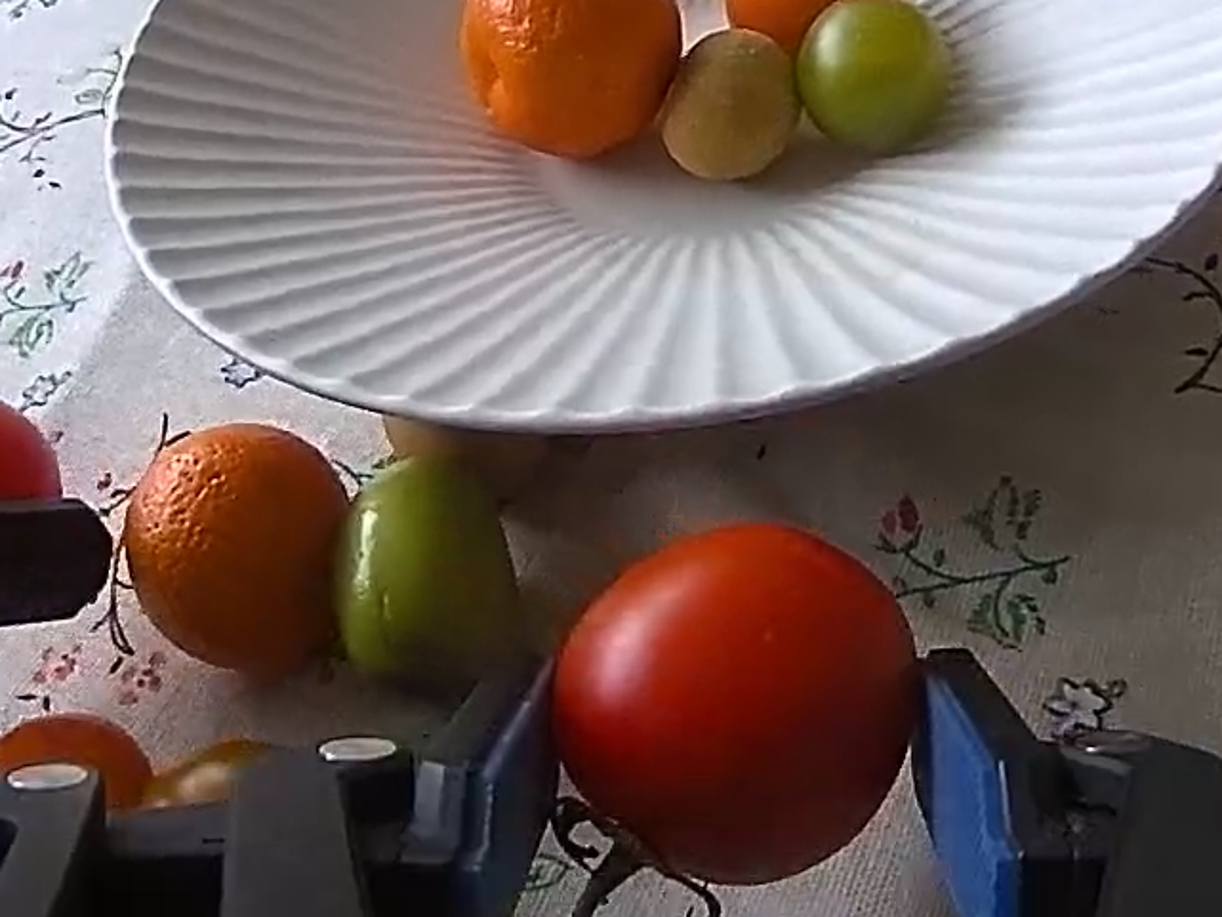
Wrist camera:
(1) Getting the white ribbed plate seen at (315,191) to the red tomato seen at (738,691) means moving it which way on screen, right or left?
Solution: right
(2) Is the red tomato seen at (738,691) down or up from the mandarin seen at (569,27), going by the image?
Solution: down
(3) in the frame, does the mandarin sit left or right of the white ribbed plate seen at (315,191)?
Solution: right
